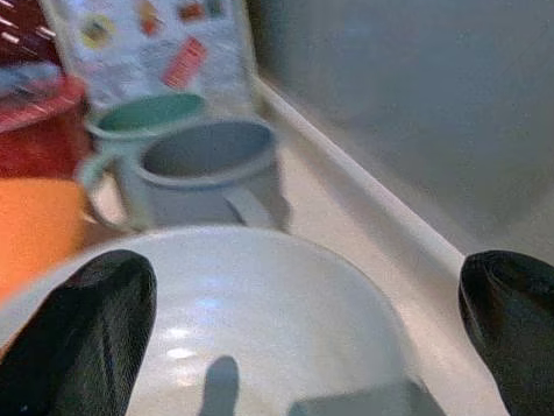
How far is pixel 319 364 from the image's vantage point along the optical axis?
178 mm

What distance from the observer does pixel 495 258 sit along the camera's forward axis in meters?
0.091

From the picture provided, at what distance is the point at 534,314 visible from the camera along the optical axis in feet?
0.244

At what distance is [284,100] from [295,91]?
0.035 meters

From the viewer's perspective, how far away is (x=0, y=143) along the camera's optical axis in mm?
336

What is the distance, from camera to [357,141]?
31.9cm

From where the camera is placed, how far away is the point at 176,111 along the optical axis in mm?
357

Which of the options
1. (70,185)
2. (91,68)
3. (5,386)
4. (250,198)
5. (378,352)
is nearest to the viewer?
(5,386)

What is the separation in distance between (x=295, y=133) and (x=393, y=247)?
0.551 ft

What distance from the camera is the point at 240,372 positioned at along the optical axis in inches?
7.87

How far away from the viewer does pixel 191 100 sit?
13.91 inches

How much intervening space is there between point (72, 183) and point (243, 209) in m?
0.123

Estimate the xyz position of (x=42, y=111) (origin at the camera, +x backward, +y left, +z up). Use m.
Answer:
(-0.348, 0.174, 0.072)

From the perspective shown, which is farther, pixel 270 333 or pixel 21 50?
pixel 21 50

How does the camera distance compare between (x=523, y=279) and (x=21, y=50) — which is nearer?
(x=523, y=279)

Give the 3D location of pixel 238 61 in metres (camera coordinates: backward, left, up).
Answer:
(-0.405, 0.033, 0.125)

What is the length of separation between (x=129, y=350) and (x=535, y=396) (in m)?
0.071

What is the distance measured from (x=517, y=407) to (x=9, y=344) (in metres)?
0.084

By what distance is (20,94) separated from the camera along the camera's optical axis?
401 millimetres

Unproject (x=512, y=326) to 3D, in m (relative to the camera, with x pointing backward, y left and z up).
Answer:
(-0.081, -0.041, -0.021)

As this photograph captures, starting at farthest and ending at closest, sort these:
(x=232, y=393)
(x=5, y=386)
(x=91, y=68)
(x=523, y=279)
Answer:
1. (x=91, y=68)
2. (x=232, y=393)
3. (x=523, y=279)
4. (x=5, y=386)

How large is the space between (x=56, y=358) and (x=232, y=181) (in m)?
0.177

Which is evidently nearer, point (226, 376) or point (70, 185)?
point (226, 376)
